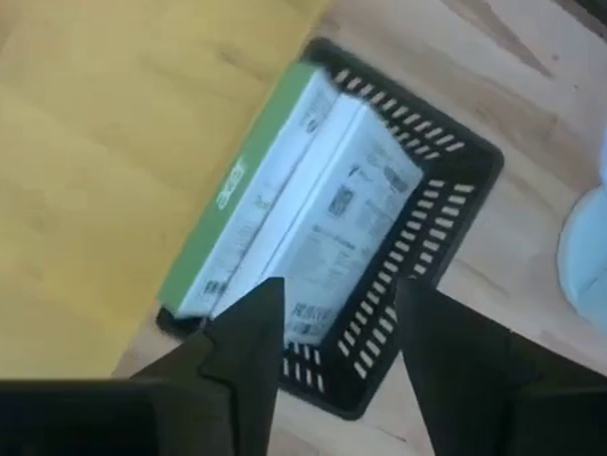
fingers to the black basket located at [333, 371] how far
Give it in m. Roughly 0.142 metres
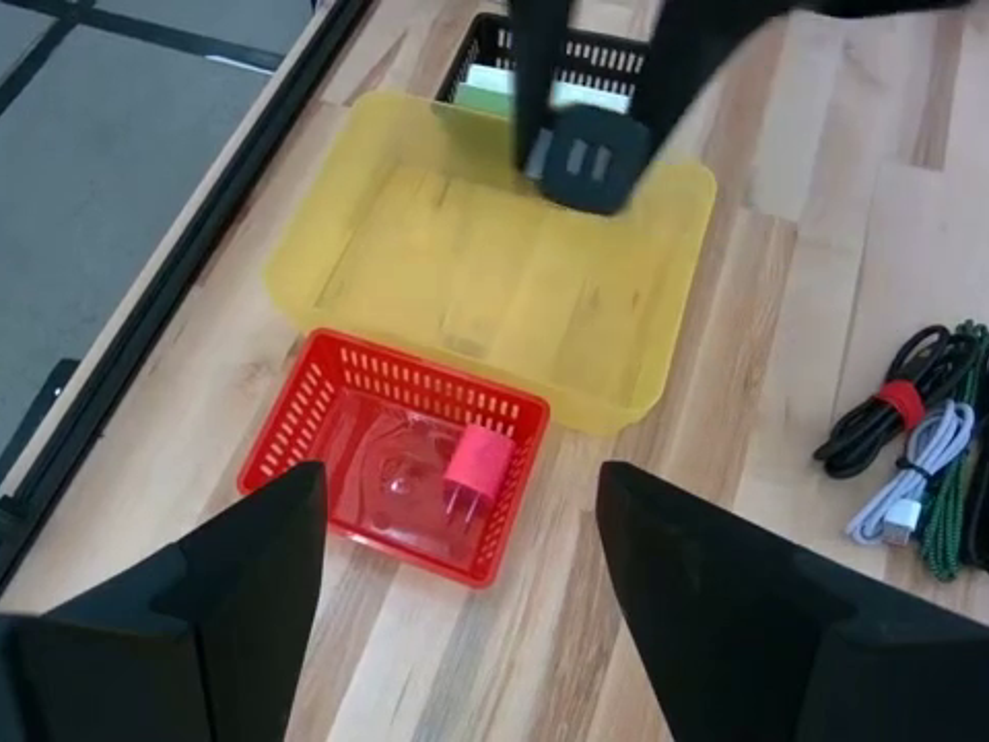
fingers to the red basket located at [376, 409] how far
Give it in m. Roughly 0.338 metres
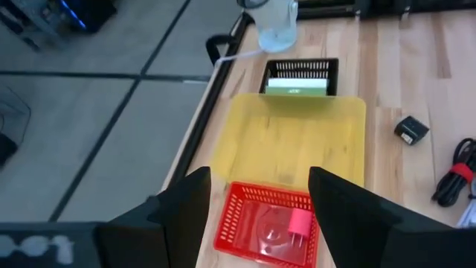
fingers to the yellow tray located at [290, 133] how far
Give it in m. Roughly 0.412 metres
